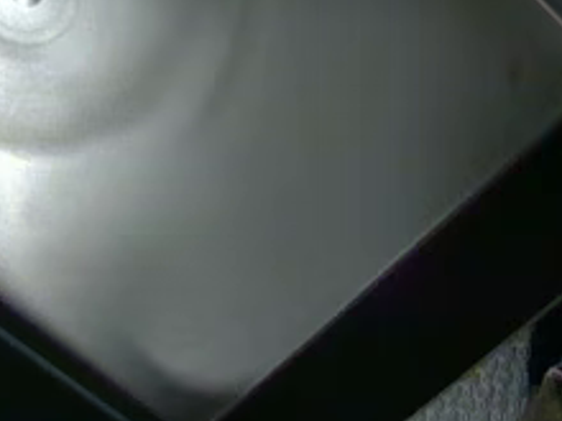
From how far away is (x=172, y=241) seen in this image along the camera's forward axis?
0.233m

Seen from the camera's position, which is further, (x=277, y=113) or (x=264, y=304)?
(x=264, y=304)

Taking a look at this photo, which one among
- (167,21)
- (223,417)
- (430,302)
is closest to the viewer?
(167,21)

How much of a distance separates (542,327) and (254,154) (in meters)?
0.098

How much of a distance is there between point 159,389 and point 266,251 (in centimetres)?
5.5

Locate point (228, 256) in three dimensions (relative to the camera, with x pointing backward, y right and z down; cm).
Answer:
(-23.6, -1.5, 1.3)

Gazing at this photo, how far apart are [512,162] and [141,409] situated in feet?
0.421

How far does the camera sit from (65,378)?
9.76 inches

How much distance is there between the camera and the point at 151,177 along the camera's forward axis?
0.224 m

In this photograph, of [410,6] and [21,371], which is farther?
[21,371]

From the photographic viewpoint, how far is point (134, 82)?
0.213 metres

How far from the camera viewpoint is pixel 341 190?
0.231 meters

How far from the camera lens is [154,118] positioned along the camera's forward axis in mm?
217

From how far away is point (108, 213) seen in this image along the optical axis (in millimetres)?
227

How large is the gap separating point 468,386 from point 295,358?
0.052 m

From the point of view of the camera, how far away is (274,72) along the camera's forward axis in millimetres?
216

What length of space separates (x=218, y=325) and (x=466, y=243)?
0.237 ft

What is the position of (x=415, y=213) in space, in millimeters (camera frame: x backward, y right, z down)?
(-237, 35, 0)

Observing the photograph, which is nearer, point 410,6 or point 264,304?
point 410,6

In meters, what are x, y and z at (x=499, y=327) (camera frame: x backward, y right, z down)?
(-0.208, 0.049, 0.027)

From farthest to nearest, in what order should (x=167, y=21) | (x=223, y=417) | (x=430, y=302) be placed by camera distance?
(x=223, y=417) → (x=430, y=302) → (x=167, y=21)

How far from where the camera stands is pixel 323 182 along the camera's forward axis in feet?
0.754

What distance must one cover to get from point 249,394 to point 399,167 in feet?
0.269
